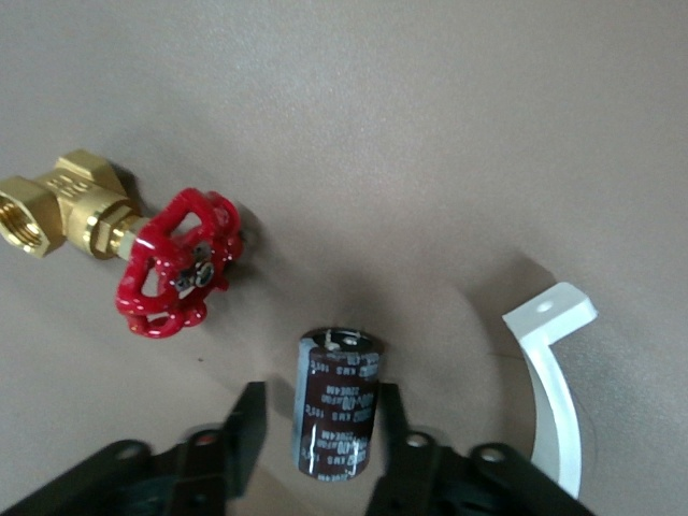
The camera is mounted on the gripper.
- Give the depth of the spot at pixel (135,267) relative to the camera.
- 0.113 m.
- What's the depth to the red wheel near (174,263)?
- 0.114 m.
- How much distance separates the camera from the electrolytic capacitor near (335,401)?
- 0.137 m.
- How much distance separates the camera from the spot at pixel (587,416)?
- 0.159 m.
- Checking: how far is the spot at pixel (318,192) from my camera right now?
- 0.154 m.
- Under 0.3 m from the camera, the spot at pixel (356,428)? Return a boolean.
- True
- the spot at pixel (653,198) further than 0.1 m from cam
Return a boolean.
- True
